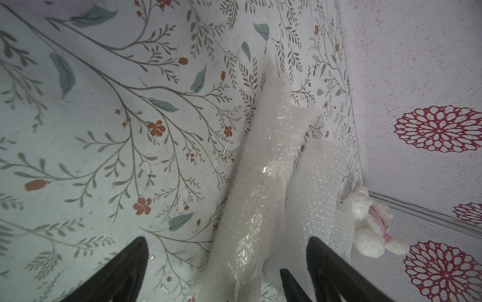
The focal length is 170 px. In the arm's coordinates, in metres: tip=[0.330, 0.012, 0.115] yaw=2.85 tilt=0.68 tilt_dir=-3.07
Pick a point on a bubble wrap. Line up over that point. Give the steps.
Bubble wrap: at (253, 212)
Going straight down, the gripper lands at: (166, 178)
Offset right in the picture ~ 0.079 m
Offset up in the picture ~ -0.042 m
Picture right, in the arm's axes = (cos(yaw), sin(yaw)) = (cos(2.85), sin(2.85)) = (-0.958, 0.287)
Picture up, in the arm's axes = (-sin(yaw), cos(yaw)) = (-0.287, -0.958)
Move = offset right * picture right + offset up * picture up = 0.079 * (-0.958, 0.287) + (-0.042) * (-0.287, -0.958) = (-0.064, 0.063) m
Goal = tip + move = (0.330, 0.012) + (-0.064, 0.063) = (0.266, 0.075) m
Length of the move = sqrt((-0.064)**2 + 0.063**2) = 0.090 m
Already lined up (within 0.02 m)? 0.090 >= 0.02, so no
